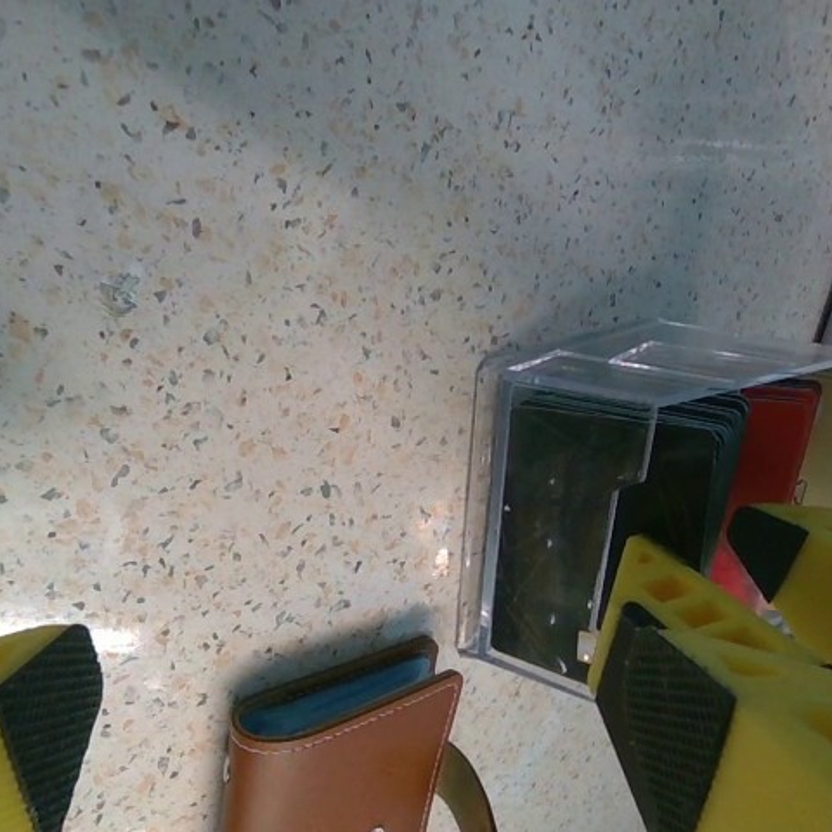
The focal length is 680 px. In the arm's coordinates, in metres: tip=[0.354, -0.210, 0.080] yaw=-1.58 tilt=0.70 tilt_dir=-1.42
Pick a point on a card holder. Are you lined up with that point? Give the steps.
Card holder: pixel (342, 749)
Going straight down, the gripper lands at: (154, 486)
Gap right in the picture: about 0.034 m
Gap up in the picture: about -0.081 m
Picture right, in the arm's axes = (cos(yaw), sin(yaw)) = (cos(-1.58), sin(-1.58)) = (-0.009, -1.000)
Picture up, in the arm's axes = (-sin(yaw), cos(yaw)) = (1.000, -0.009)
Move = gap right * picture right + gap up * picture up = 0.034 * (-0.009, -1.000) + (-0.081) * (1.000, -0.009) = (-0.081, -0.033) m
Goal = tip + move = (0.354, -0.210) + (-0.081, -0.033) = (0.273, -0.243) m
Distance to move = sqrt((-0.081)^2 + (-0.033)^2) = 0.087 m
Lined up (within 0.02 m)? 0.087 >= 0.02, so no
